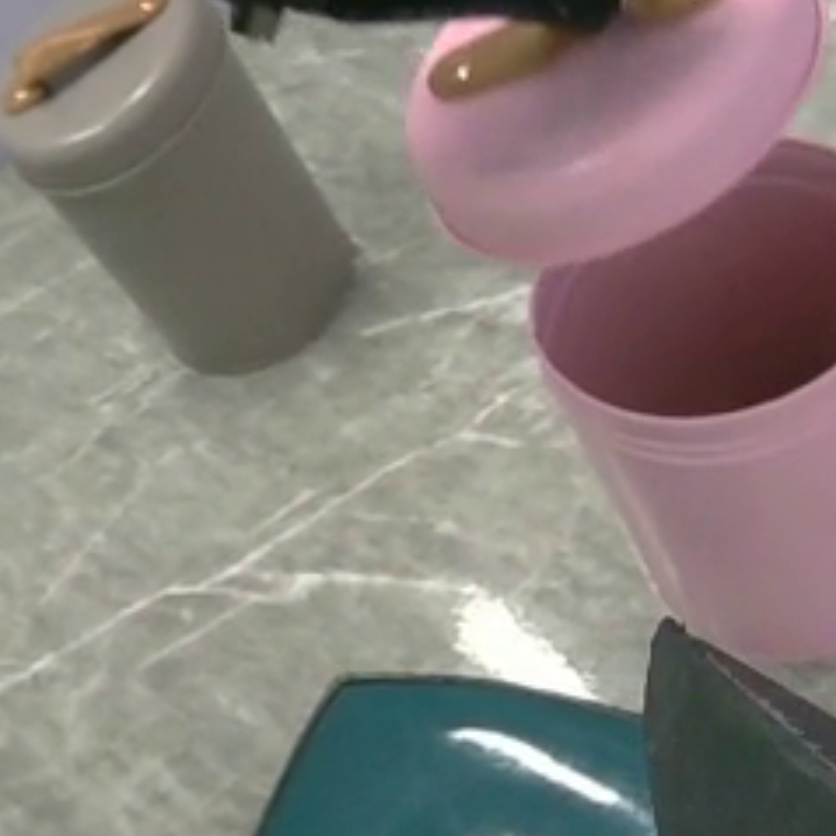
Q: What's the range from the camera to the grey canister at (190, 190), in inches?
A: It's about 22.8 inches away.
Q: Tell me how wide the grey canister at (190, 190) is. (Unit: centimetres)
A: Around 9.9 centimetres across.
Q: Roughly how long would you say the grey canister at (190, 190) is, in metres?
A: About 0.184 metres, I think.
